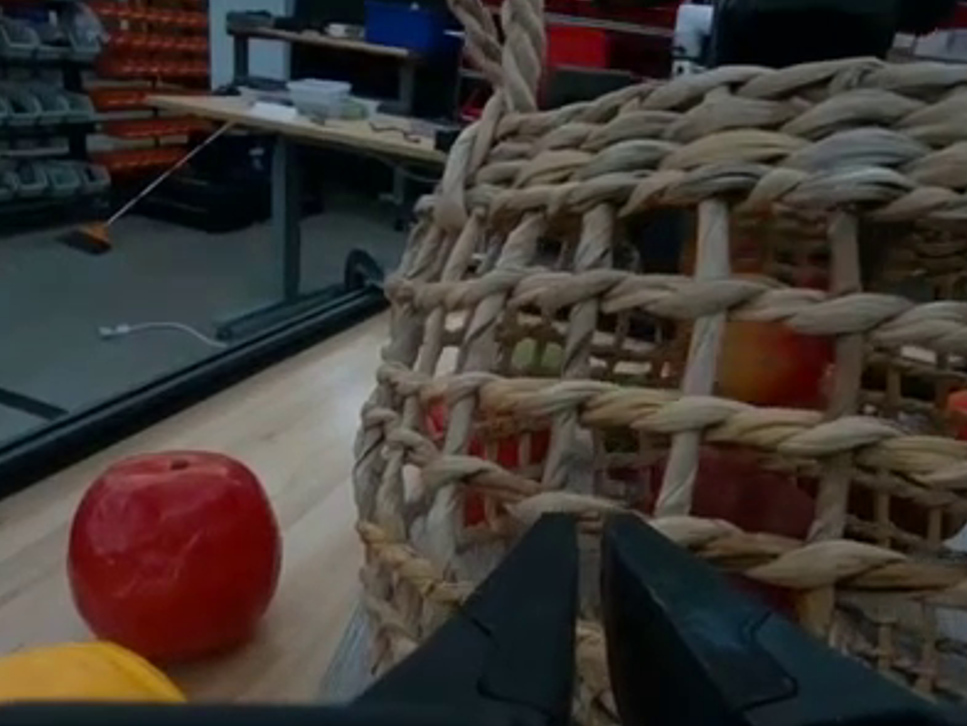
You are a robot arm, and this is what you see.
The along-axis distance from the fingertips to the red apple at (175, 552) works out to 0.15 m.
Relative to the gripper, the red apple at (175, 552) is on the left.
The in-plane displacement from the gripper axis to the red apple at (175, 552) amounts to 0.14 m left and 0.09 m down.
